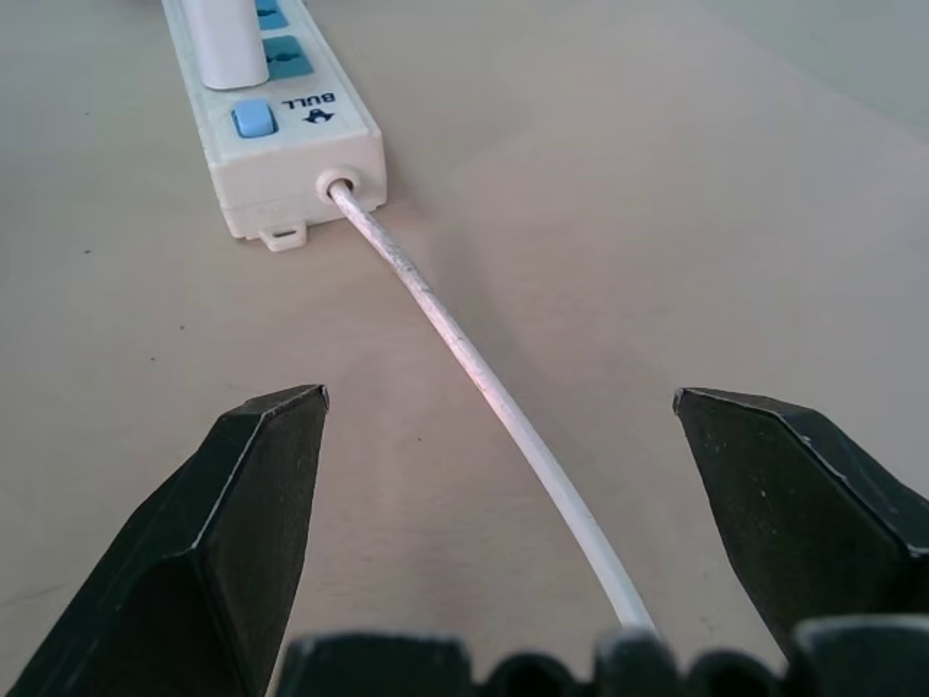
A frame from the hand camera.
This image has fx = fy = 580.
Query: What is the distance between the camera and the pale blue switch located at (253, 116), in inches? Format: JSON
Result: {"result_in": 7}
